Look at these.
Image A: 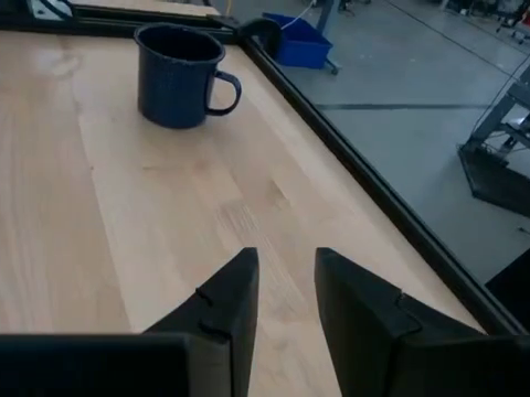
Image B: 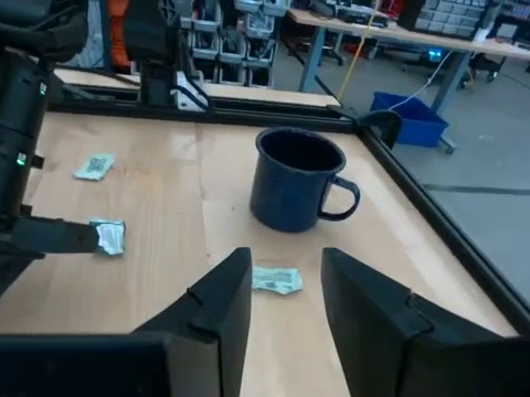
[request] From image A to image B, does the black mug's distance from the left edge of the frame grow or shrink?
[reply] grow
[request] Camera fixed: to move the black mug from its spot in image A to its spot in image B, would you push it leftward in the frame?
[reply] no
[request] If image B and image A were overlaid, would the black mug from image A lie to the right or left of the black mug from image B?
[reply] left
